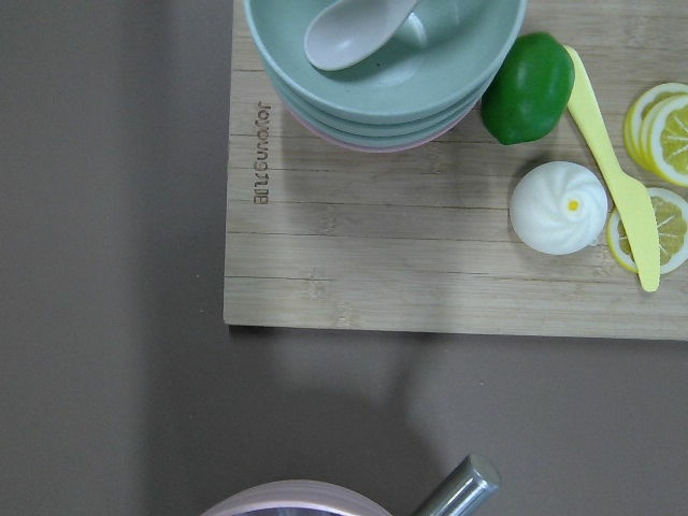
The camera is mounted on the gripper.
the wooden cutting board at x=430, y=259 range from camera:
33.9 centimetres
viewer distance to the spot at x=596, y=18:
33.9 centimetres
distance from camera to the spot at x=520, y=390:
34.7 centimetres
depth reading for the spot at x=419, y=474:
35.1 centimetres
